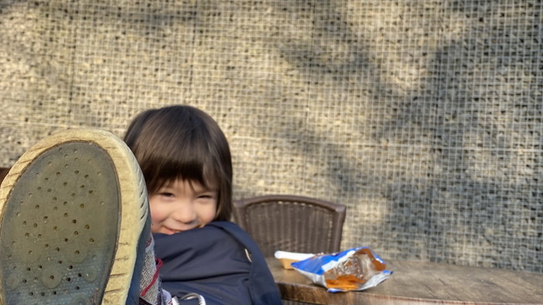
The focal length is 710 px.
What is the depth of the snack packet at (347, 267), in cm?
211.3
